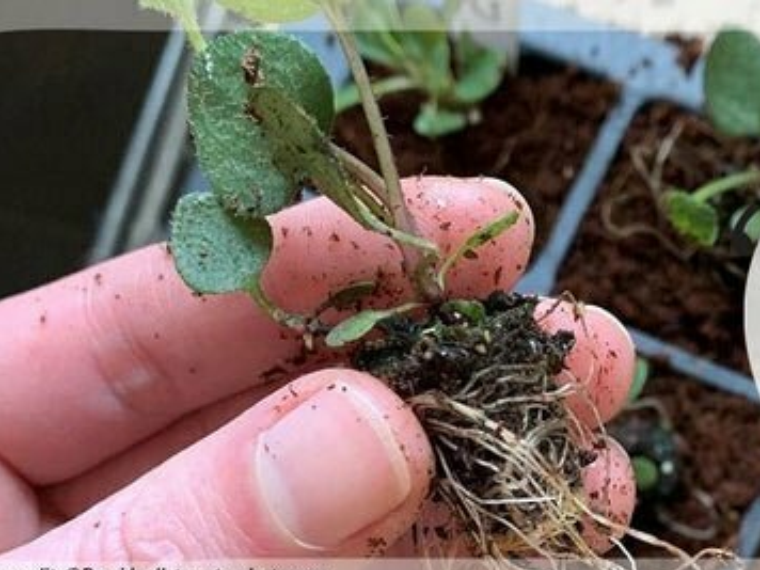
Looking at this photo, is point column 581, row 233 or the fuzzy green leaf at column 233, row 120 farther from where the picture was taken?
Point column 581, row 233
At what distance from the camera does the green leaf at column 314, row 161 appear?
Around 7.1 in
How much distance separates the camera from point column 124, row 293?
Around 8.5 in
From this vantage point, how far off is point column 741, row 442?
Around 10.0 in
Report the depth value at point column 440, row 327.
Around 7.3 in
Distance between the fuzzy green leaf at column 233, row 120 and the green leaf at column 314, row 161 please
Around 0.3 in
